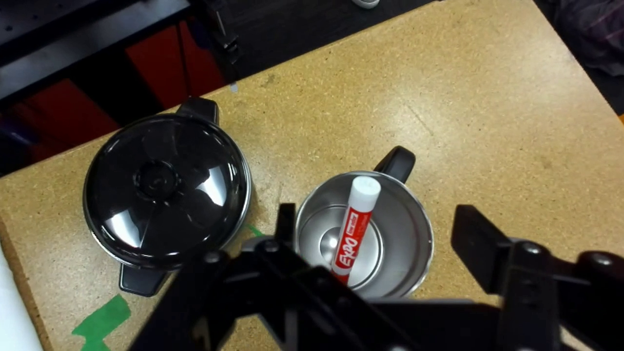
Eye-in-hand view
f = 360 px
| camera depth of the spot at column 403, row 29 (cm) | 40 |
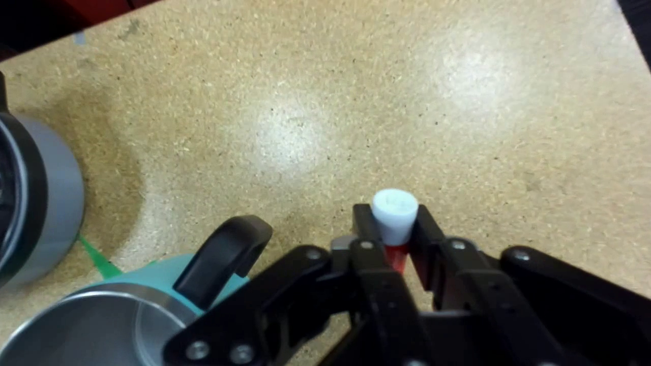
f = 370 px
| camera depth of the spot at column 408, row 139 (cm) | 26 |
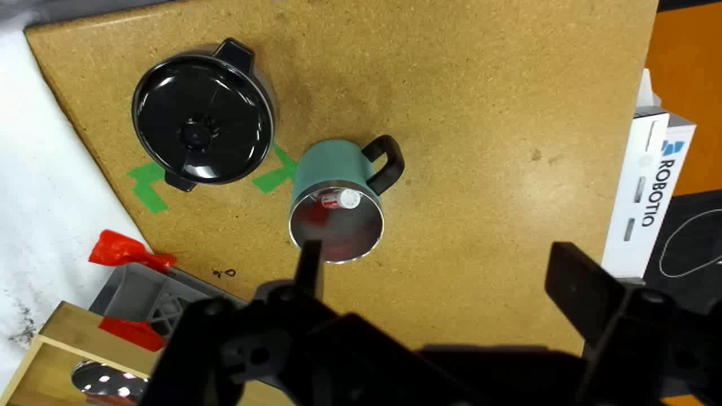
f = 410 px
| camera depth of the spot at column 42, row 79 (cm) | 40 |
